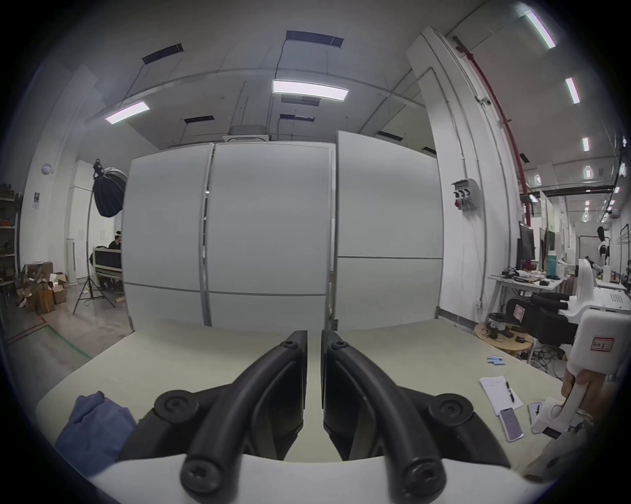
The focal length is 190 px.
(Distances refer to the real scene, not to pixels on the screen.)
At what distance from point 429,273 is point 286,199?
147.7 cm

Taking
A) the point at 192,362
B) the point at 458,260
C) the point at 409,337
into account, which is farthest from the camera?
the point at 458,260

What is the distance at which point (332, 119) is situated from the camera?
219.91 inches

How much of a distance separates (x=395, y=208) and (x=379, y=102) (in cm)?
534.1

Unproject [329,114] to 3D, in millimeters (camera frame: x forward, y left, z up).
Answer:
(5285, -479, 4803)

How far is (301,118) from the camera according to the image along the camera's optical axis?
557.0 cm

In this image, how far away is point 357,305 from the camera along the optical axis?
1.47 metres

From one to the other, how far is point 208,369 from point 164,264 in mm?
1092

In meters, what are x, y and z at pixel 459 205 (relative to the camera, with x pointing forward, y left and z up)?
(1.847, -1.805, 0.595)

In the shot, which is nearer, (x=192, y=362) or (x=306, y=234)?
(x=192, y=362)

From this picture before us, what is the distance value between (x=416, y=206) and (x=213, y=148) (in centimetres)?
186.5

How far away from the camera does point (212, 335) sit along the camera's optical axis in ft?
2.82

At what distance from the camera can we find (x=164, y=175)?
3.804 feet

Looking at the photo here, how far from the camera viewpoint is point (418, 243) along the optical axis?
1561mm

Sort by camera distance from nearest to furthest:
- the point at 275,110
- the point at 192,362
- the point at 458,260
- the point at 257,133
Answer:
1. the point at 192,362
2. the point at 458,260
3. the point at 257,133
4. the point at 275,110

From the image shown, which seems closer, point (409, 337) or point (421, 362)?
point (421, 362)

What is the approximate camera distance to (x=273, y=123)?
579.8 cm

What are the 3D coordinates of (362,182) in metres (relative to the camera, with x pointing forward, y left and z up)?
(1.441, -0.391, 0.581)

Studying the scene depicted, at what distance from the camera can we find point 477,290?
164.2 cm

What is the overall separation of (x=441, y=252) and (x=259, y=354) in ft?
6.02

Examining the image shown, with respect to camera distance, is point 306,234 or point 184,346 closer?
point 184,346

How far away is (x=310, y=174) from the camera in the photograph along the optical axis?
1.38 metres

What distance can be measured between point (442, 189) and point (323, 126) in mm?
5696
